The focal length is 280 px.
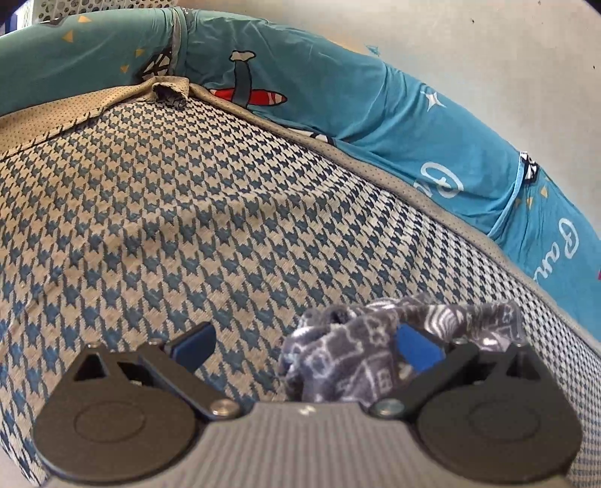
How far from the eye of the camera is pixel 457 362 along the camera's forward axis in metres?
0.08

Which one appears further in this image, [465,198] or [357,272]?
[465,198]

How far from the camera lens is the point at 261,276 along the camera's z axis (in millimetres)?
236

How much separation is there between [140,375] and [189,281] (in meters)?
0.13

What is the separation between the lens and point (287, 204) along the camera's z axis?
295 mm

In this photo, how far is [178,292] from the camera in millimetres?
195

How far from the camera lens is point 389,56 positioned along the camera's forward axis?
405mm

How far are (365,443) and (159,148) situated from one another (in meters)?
0.35

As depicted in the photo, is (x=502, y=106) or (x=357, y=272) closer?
(x=357, y=272)

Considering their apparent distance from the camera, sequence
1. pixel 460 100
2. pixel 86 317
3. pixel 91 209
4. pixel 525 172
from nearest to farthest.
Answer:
pixel 86 317
pixel 91 209
pixel 525 172
pixel 460 100

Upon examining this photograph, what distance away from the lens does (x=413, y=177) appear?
42.4 cm

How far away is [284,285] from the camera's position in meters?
0.24

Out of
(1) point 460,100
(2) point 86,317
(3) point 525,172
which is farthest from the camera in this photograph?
(1) point 460,100

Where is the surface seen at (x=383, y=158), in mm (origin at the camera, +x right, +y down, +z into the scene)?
(124, -166, 423)

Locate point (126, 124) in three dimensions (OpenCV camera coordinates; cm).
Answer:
(-24.8, -18.7, 29.5)

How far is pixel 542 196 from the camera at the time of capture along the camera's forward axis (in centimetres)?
36.3

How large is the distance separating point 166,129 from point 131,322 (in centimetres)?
27.3

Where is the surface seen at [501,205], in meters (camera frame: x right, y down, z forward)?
(0.333, -0.094, 0.391)

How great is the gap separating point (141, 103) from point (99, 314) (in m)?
0.36

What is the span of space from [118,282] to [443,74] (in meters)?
0.57

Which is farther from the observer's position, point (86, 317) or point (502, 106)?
point (502, 106)

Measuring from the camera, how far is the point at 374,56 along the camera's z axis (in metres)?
0.41

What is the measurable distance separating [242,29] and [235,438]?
0.57 m
